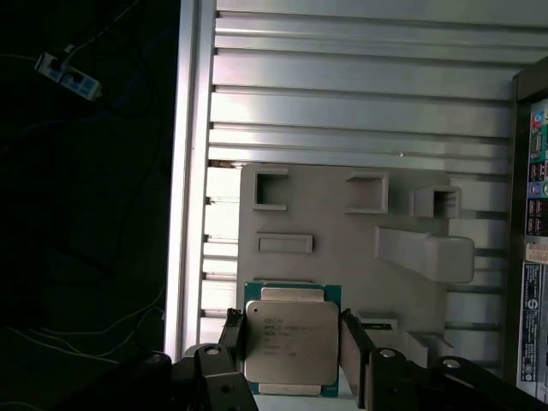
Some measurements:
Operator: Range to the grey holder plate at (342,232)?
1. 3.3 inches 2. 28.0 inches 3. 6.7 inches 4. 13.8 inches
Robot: 4.
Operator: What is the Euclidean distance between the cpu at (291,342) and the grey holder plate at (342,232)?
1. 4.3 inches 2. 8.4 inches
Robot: 2.
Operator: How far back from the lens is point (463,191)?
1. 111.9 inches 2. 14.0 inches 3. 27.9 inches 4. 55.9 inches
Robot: 2.
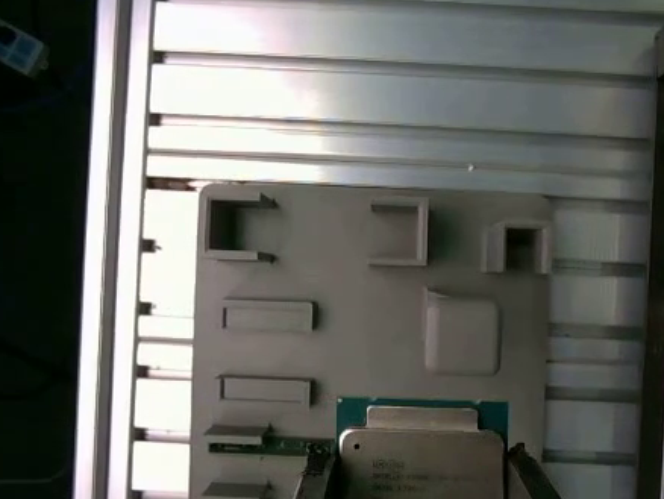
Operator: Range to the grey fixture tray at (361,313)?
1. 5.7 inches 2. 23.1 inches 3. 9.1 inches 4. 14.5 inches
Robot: 4.
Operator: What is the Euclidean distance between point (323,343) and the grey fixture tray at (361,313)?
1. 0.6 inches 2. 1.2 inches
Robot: 2.
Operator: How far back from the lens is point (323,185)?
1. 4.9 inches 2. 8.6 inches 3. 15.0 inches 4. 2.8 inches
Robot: 3.
